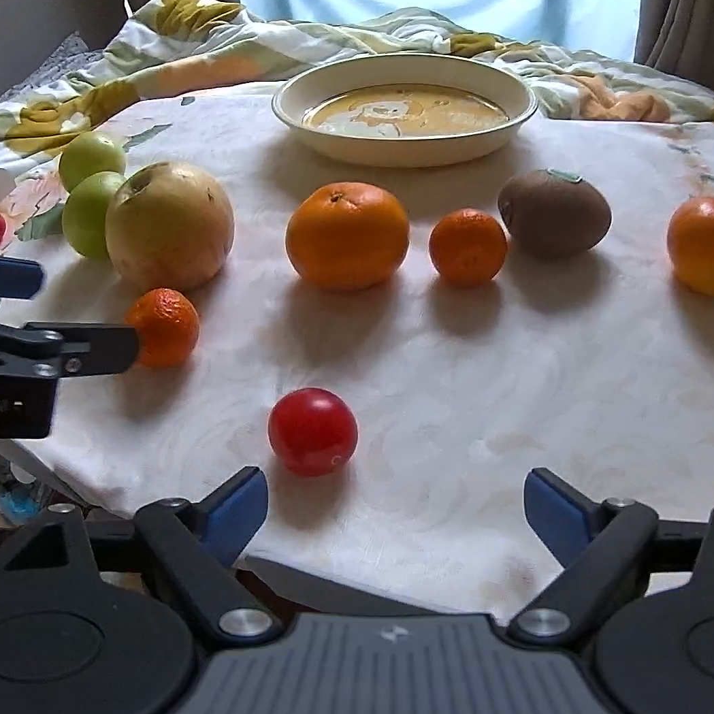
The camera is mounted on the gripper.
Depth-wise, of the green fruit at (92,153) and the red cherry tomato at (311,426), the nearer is the red cherry tomato.
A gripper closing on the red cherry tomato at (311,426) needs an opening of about 3.0 cm.
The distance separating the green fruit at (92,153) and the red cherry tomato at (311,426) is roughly 28.2 cm.
